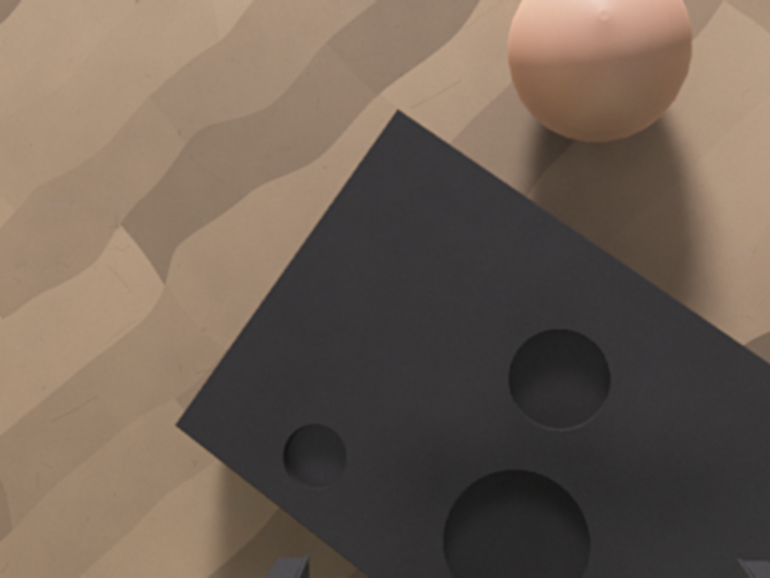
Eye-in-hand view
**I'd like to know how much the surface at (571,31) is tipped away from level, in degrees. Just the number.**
22

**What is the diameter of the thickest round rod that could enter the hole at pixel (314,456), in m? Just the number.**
0.019

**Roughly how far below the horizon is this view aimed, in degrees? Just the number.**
78

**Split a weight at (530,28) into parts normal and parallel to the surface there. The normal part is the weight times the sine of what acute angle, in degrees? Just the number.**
41

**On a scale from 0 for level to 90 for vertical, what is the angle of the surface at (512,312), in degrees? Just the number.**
0

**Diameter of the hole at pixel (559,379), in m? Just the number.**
0.028

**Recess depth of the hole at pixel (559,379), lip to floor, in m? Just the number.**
0.006

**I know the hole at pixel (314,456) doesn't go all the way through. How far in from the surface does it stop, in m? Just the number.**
0.005

